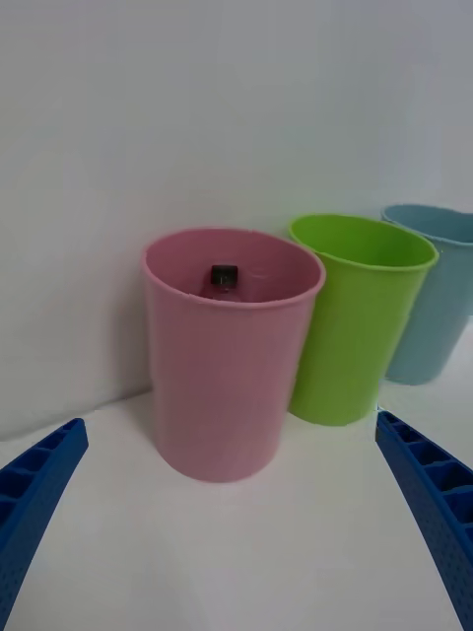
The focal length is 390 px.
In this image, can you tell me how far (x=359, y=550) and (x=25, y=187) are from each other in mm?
434

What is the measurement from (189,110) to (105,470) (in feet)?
1.22

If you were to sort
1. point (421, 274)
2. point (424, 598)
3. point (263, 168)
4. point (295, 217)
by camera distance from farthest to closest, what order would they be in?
point (295, 217) → point (263, 168) → point (421, 274) → point (424, 598)

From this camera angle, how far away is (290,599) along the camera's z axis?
31.0 centimetres

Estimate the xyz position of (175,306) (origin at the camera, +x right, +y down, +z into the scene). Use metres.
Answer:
(-0.045, -0.009, 0.297)

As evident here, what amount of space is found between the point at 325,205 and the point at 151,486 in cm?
39.9

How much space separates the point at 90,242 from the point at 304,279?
212 mm

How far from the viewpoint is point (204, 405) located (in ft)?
1.14

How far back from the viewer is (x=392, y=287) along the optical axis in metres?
0.38

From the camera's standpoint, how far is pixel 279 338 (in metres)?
0.31

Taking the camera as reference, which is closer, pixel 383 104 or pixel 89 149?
pixel 89 149

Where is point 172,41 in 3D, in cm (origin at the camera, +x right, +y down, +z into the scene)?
(-5.3, -23.6, 32.8)

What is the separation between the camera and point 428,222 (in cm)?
56.9

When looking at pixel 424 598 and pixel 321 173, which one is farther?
pixel 321 173

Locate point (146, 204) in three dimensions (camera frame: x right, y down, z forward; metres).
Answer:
(-0.089, -0.113, 0.386)

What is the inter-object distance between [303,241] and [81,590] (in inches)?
16.34

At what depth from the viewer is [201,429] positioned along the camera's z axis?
36.5cm

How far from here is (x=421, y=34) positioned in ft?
1.48

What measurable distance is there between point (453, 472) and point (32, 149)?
358mm

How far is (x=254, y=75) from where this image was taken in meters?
0.38

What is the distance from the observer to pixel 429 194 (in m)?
0.62

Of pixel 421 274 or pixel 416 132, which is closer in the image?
pixel 421 274

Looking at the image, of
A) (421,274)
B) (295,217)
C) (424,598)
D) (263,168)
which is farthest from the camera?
(295,217)
